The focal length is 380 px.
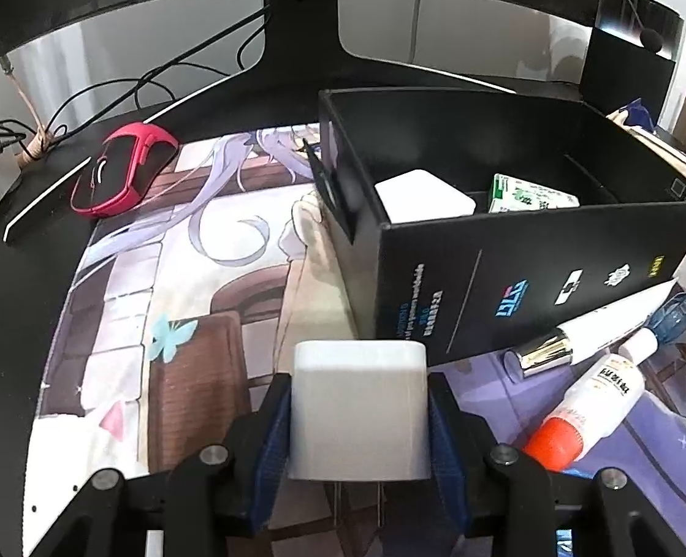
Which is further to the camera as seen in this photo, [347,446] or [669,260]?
[669,260]

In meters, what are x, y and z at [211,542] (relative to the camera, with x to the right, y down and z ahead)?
(-0.024, 0.047, 0.052)

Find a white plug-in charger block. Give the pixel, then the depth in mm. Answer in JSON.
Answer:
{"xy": [360, 405], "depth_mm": 101}

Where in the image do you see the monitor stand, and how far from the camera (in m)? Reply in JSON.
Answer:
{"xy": [301, 44], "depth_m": 0.382}

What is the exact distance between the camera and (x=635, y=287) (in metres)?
0.142

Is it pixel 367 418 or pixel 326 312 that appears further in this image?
pixel 326 312

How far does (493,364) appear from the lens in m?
0.143

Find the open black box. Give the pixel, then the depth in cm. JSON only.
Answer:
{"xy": [485, 277], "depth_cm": 11.1}

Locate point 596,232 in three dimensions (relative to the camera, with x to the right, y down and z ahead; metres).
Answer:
(0.087, -0.016, 0.108)

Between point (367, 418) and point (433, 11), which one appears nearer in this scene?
point (367, 418)

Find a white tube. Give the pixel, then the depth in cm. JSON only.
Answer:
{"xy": [596, 329], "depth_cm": 13.3}

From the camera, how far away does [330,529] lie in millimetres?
102

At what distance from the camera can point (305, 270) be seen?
0.185 m

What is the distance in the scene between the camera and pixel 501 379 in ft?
0.455

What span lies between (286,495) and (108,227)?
0.209 m

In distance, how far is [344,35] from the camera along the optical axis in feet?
1.362

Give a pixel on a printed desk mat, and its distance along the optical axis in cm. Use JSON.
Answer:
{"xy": [216, 307], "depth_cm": 16.9}

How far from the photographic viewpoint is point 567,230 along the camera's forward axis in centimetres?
10.4

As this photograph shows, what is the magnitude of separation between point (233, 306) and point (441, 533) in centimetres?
12.9

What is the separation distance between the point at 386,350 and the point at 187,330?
0.321 ft

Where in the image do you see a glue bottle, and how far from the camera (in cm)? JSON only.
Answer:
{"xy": [590, 405], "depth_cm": 10.6}

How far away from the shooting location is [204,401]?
0.135 meters

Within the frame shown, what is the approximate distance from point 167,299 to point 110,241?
0.257ft
